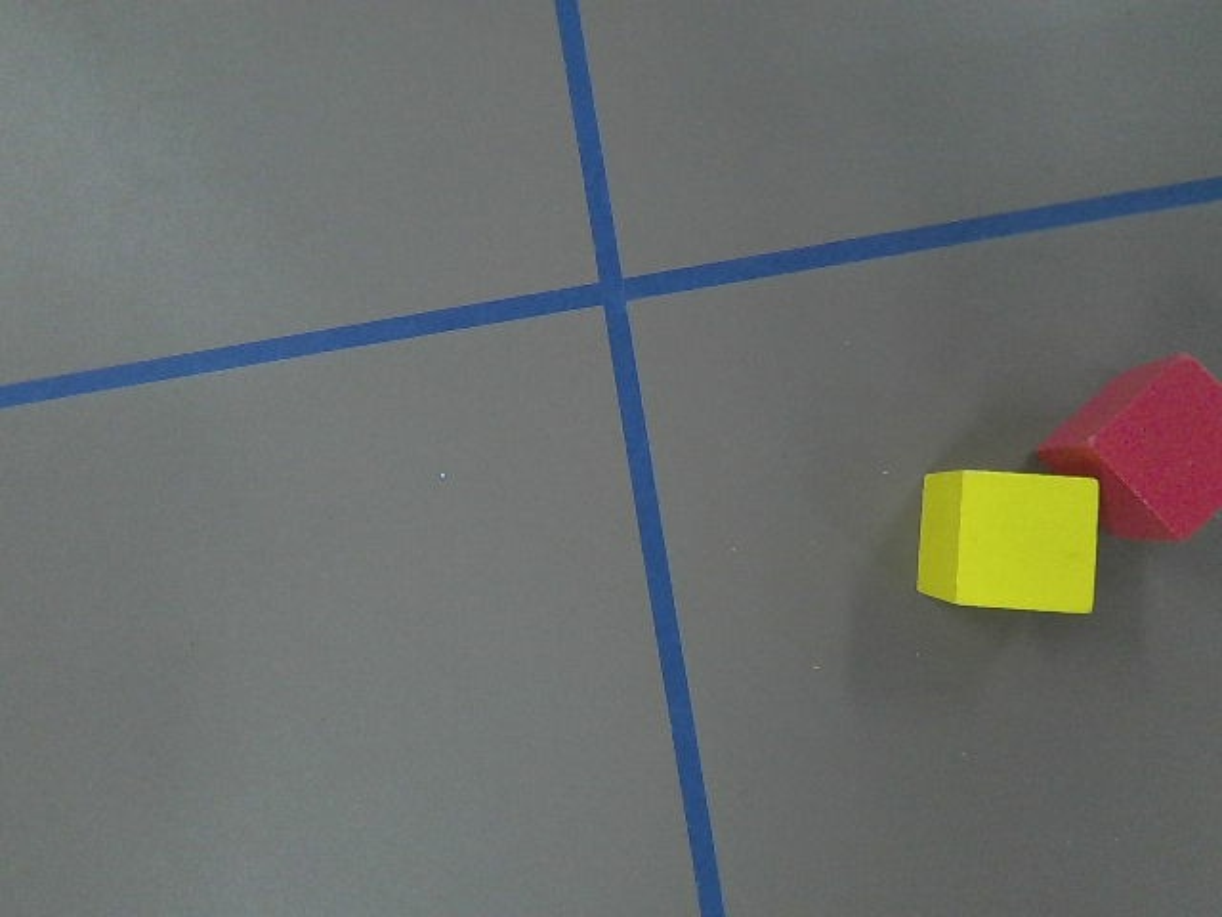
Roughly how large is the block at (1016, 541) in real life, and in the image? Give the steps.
Actual size ≈ 6.4 cm
Edges: (922, 535), (1095, 546)
Apparent size = sqrt((1095 - 922)^2 + (546 - 535)^2) = 173 px
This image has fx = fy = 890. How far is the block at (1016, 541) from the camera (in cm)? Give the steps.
Distance = focal length * actual size / apparent size = 890 * 6.4 / 173 = 32.9 cm
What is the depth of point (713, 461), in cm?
38.0
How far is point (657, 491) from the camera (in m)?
0.38
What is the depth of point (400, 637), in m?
0.39
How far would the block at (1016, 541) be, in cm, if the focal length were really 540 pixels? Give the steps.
Distance = focal length * actual size / apparent size = 540 * 6.4 / 173 = 20.0 cm
